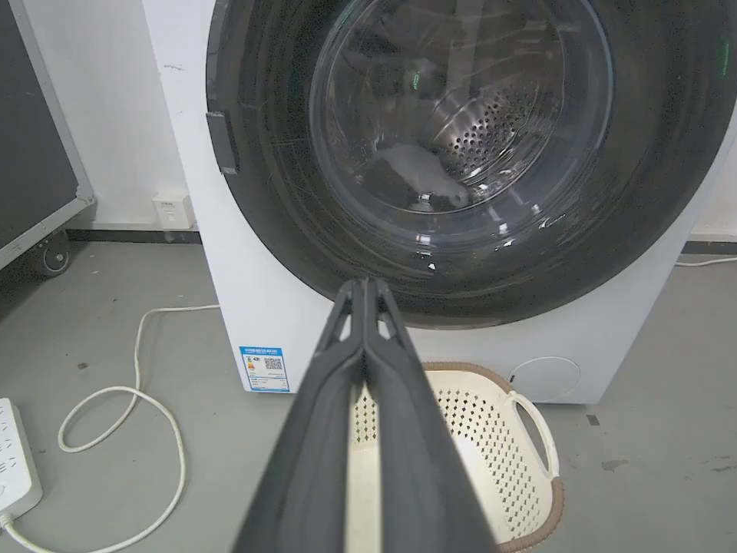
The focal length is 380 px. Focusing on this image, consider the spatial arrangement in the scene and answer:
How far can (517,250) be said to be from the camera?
0.435 metres

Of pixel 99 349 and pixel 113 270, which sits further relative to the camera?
pixel 113 270

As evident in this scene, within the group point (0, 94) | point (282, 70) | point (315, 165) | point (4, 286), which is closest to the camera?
point (282, 70)

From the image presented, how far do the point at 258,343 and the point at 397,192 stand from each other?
12.51 inches

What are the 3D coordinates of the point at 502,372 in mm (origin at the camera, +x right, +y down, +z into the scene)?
(212, 154, 598)

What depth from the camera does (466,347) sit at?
22.39 inches

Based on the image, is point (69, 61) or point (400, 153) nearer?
point (400, 153)

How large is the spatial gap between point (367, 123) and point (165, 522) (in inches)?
23.67

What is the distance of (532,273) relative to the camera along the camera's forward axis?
43.8cm

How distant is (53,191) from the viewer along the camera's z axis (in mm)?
943

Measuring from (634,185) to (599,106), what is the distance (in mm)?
89

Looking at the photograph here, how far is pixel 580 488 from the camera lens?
1.818 ft

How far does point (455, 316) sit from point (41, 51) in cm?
114.9

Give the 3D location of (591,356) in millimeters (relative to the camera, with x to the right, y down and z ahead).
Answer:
(338, 123, 566)

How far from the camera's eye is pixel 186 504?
540 mm

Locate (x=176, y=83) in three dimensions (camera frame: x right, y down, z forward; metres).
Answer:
(-0.197, -0.198, 0.373)

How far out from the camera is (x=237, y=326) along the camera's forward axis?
0.570 metres

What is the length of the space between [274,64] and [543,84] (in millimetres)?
280

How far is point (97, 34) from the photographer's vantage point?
2.728ft

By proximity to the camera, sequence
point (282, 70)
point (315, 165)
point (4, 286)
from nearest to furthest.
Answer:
point (282, 70) < point (315, 165) < point (4, 286)

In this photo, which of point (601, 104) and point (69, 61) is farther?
point (69, 61)

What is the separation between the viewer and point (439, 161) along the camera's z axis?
0.455 metres

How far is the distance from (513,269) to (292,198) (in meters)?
0.268
